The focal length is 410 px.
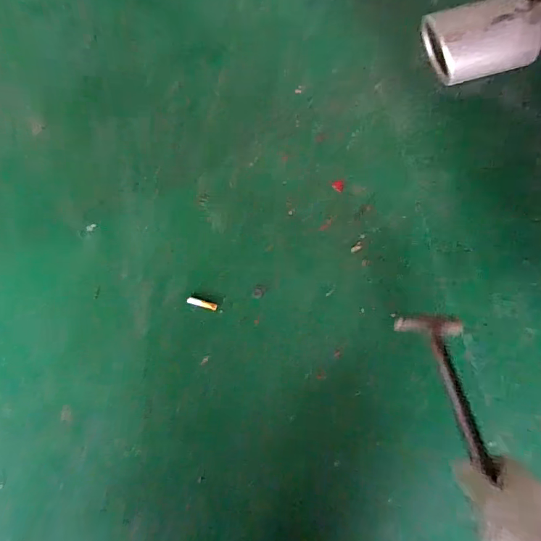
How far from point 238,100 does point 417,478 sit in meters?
0.695

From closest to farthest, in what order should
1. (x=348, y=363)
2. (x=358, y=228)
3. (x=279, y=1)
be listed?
(x=348, y=363), (x=358, y=228), (x=279, y=1)

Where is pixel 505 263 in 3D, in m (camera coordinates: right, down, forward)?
(0.390, -0.011, 0.723)

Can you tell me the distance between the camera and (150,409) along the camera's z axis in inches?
24.01

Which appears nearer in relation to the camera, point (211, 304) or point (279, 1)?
point (211, 304)

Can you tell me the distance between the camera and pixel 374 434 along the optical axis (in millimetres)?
631

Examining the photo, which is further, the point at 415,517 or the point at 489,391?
the point at 489,391

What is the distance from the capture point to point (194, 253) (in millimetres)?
676

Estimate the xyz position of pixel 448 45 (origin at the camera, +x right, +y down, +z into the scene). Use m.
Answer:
(0.191, -0.244, 0.468)

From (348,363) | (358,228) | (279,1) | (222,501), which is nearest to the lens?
(222,501)

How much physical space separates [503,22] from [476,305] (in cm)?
41.4

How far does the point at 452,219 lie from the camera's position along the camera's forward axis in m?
0.749

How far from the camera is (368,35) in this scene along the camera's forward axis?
0.857 meters

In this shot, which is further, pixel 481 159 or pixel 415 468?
pixel 481 159

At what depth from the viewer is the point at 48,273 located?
2.063ft

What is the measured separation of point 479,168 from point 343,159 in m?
0.238

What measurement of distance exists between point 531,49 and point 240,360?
53.3cm

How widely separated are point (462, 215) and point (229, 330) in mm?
453

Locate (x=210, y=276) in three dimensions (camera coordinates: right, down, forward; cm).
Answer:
(-10.0, 1.1, 66.7)

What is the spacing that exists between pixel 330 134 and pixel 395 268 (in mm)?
276

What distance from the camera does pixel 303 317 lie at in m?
0.660

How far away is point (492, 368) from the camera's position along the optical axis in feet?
2.230

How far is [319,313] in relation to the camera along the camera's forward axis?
0.662m
